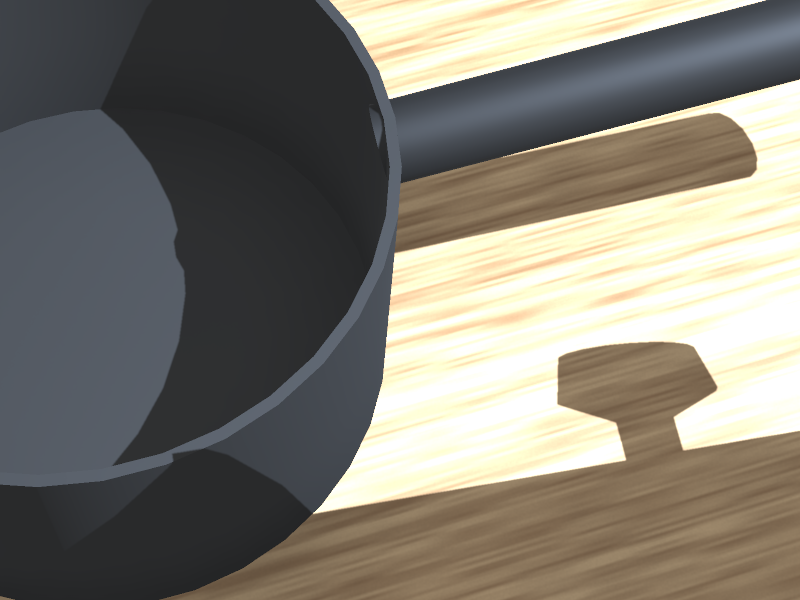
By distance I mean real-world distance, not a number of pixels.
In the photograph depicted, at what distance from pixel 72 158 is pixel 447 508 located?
16.1 centimetres

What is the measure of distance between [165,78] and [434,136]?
0.126 m

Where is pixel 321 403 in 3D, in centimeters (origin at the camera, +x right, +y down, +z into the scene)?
(-1.9, 2.6, 45.3)

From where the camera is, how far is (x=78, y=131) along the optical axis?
570 mm

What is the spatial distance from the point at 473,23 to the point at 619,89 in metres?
0.144

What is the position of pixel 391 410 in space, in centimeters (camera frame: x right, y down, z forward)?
(-0.2, 3.2, 53.2)

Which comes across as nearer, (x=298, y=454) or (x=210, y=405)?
(x=298, y=454)

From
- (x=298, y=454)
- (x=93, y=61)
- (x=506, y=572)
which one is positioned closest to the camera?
(x=298, y=454)

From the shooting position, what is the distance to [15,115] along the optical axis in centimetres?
56.6

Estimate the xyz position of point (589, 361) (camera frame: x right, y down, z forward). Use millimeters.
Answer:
(56, 18, 541)

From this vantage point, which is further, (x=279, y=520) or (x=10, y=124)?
(x=10, y=124)

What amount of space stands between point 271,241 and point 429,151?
10.0cm

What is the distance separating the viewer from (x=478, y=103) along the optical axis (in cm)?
46.4

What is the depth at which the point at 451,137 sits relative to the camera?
46.5 centimetres

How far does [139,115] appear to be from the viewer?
57.3 cm

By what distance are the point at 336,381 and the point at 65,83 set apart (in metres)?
0.162

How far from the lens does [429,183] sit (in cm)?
56.9

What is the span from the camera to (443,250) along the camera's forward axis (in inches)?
21.95

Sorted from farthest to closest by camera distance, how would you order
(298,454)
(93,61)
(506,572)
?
(93,61) → (506,572) → (298,454)

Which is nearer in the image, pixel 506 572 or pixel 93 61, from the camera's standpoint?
pixel 506 572

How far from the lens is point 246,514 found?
0.475 metres

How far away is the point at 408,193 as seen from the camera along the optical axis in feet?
1.860

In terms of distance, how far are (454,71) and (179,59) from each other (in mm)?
93
